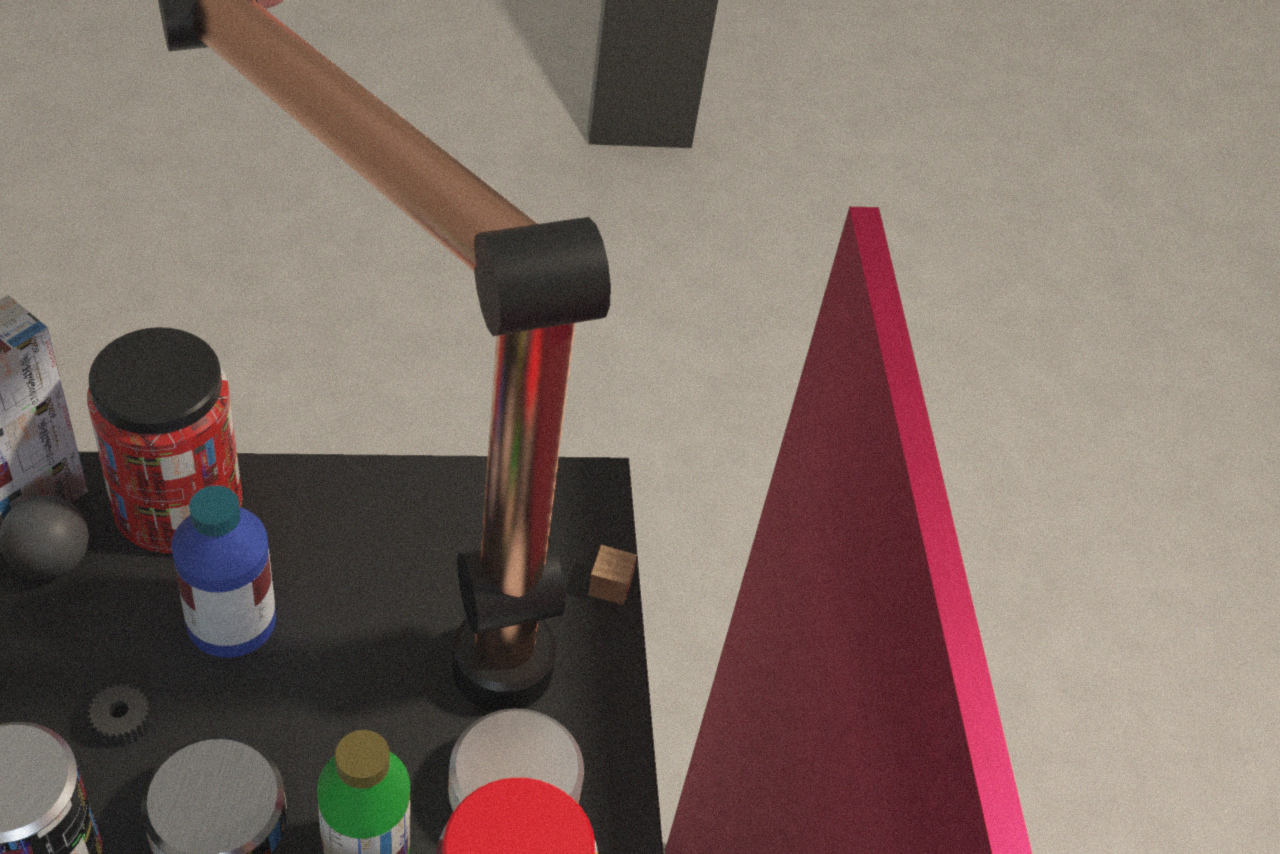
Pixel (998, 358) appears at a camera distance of 235.7 centimeters.
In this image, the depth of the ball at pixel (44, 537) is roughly 107.9 centimeters.
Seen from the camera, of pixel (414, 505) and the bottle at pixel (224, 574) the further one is pixel (414, 505).
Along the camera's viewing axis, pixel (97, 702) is 104.7 centimeters out.
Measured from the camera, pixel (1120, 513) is 220.0 centimeters away.
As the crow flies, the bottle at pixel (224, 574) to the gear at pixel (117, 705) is 11.9 centimeters.
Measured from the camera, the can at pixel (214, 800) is 99.3 centimeters away.
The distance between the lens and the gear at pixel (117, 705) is 105.3 centimeters.
